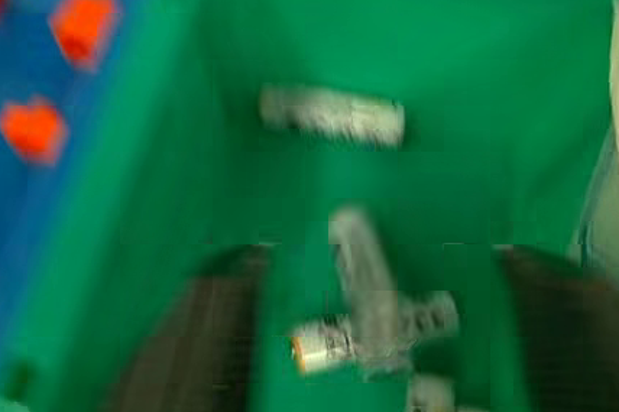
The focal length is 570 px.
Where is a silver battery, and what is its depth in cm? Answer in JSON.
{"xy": [331, 113], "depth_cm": 20.5}
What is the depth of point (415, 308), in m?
0.184
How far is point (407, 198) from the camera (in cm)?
20.8
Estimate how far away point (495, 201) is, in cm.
20.8
